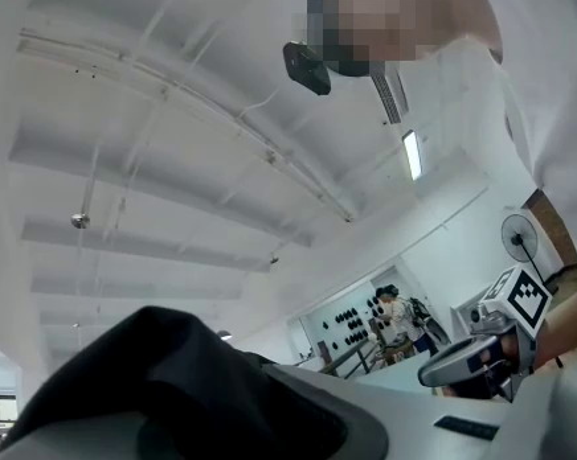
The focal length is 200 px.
[request] Give the 3D distance separating the spot at pixel 136,165 and the spot at pixel 373,282.
[reply] 623 cm or so.
[request] Where along the depth axis is the spot at pixel 260,184, counting from the camera?
[reply] Estimated at 305 cm.
[request] How far is the spot at pixel 154,255 from me, looking through this camera?
[reply] Depth: 297 cm.
[request] What is the distance between the camera and the spot at pixel 335,253?
[reply] 487 cm.
